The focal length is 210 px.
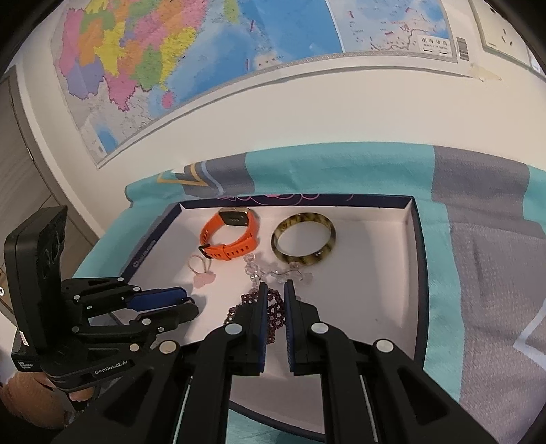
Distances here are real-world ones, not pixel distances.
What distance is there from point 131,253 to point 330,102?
0.365 m

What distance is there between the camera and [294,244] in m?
0.200

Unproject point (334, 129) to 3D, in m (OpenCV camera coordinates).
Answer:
(0.075, -0.116, 0.237)

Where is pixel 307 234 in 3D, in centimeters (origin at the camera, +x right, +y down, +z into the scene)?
(3.3, 1.2, 20.3)

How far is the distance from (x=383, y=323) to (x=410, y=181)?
0.578 ft

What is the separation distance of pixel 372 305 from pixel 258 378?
0.097 m

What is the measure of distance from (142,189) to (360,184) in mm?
480

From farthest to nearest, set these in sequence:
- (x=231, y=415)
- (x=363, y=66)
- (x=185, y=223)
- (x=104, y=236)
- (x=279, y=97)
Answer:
(x=104, y=236) > (x=185, y=223) > (x=279, y=97) > (x=363, y=66) > (x=231, y=415)

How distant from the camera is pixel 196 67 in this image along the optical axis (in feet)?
0.748

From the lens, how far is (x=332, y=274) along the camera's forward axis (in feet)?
0.535

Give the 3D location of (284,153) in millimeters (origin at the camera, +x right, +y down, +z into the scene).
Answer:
(15, -92, 274)

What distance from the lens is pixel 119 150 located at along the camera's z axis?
16.80 inches

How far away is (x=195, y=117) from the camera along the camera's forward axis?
295 mm

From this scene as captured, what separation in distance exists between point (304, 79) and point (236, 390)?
0.308 meters

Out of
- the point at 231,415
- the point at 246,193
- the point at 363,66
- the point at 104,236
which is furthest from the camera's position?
the point at 104,236

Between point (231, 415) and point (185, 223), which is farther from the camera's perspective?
point (185, 223)

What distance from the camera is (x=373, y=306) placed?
13.2cm

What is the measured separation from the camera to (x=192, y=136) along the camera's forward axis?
1.065 ft

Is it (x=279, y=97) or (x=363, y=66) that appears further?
(x=279, y=97)

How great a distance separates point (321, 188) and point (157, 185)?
1.165 feet

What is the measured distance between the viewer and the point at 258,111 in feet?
0.841

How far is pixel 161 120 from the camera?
1.044ft

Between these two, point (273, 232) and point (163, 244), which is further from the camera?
point (163, 244)
